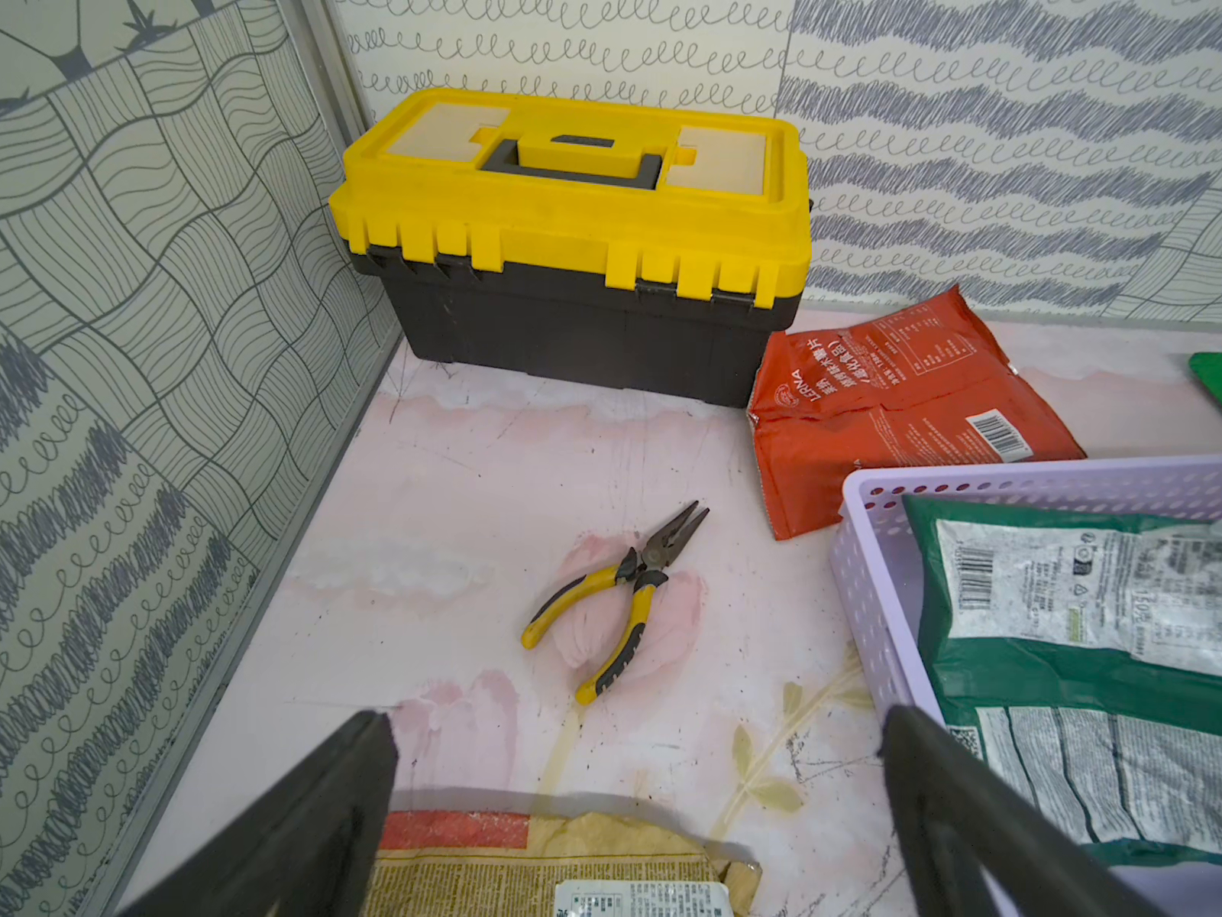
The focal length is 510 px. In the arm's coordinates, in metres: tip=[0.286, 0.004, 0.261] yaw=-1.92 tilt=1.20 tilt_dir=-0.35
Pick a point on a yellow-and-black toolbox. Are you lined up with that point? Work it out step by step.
Yellow-and-black toolbox: pixel (578, 240)
Where the gripper would land if it went straight down: (642, 867)
Gap right in the picture ≈ -0.041 m
Gap up in the picture ≈ 0.314 m
Picture right, in the arm's axes = (cos(yaw), sin(yaw)) = (cos(-1.92), sin(-1.92)) = (-0.342, -0.940)
Picture up, in the arm's axes = (-sin(yaw), cos(yaw)) = (0.940, -0.342)
Move = gap right × picture right + gap up × picture up = -0.041 × (-0.342, -0.940) + 0.314 × (0.940, -0.342) = (0.309, -0.069) m
Goal = tip + move = (0.286, 0.004) + (0.309, -0.069) = (0.595, -0.065) m
Length of the move = √(0.309² + (-0.069)²) = 0.317 m
Lined up (within 0.02 m)? 0.317 ≥ 0.02, so no
